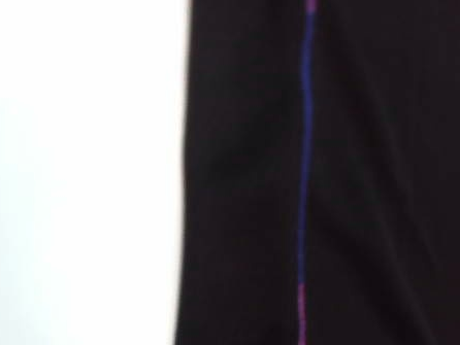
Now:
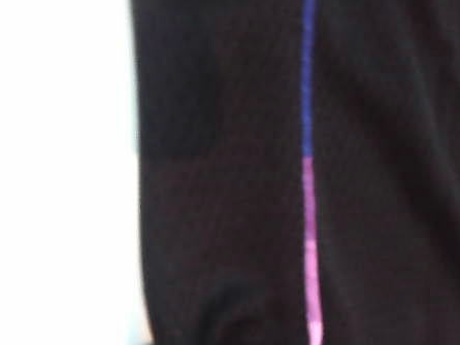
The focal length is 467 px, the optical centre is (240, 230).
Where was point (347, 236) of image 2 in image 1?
[336, 342]
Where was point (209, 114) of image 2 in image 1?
[238, 250]
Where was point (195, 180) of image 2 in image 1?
[226, 299]
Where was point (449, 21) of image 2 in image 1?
[406, 176]
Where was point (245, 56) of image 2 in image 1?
[264, 207]
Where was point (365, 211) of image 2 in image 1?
[349, 321]
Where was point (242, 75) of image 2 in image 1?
[262, 221]
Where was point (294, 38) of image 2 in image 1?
[298, 194]
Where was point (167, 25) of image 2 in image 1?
[213, 189]
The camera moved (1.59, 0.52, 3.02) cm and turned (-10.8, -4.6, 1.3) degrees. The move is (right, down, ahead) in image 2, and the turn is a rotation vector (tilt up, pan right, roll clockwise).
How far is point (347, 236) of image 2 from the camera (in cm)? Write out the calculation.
Same point in image 1: (336, 342)
Lens distortion: small
Corrected for the turn = (336, 342) rotated by (10.8, 4.6, -1.3) degrees = (374, 251)
Disparity in x = 374 - 347 = 27 px
Pixels from centre = 374 - 240 = 134 px
Depth = (focal length × move right - pixels from centre × move ahead) / disparity = (467 × 1.59 - 134 × 3.02) / 27 = (742.53 - 404.68) / 27 = 337.85 / 27 = 12.5 cm
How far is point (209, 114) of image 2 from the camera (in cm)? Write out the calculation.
Same point in image 1: (238, 250)
Lens distortion: small
Corrected for the turn = (238, 250) rotated by (10.8, 4.6, -1.3) degrees = (275, 161)
Disparity in x = 275 - 209 = 66 px
Pixels from centre = 275 - 240 = 35 px
Depth = (focal length × move right - pixels from centre × move ahead) / disparity = (467 × 1.59 - 35 × 3.02) / 66 = (742.53 - 105.7) / 66 = 636.83 / 66 = 9.6 cm
